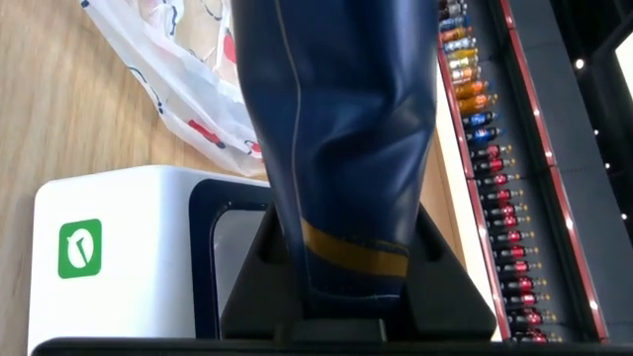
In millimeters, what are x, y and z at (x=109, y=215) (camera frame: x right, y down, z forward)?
(-67, 12, 104)

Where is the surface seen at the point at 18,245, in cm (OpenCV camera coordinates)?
(-10.3, 2.4, 11.2)

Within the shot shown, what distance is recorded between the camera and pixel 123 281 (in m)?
0.10

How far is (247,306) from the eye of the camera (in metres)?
0.07

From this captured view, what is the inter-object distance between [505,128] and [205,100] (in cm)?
197.4

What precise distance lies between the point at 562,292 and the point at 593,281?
0.486ft

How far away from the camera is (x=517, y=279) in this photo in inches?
64.48

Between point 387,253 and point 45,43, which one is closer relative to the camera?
point 387,253

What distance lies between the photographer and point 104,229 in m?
0.10

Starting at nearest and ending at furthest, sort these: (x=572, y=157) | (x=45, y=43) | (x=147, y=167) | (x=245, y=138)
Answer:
(x=147, y=167), (x=45, y=43), (x=245, y=138), (x=572, y=157)

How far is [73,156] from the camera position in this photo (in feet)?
0.44

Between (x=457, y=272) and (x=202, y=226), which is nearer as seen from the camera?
(x=457, y=272)

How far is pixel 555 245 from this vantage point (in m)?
1.63

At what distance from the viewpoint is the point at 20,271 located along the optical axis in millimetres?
111

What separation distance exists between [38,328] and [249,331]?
0.09 m

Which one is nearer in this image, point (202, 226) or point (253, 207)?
point (202, 226)

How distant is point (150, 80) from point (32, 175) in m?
0.07

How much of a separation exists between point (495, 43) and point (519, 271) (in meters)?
1.31

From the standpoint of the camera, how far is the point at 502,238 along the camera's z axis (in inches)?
66.34

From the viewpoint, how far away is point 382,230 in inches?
2.31

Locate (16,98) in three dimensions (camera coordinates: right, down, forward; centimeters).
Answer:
(-11.2, -3.0, 12.1)

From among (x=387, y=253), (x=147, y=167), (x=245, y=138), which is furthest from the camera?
(x=245, y=138)

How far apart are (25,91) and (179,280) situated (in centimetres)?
9.8
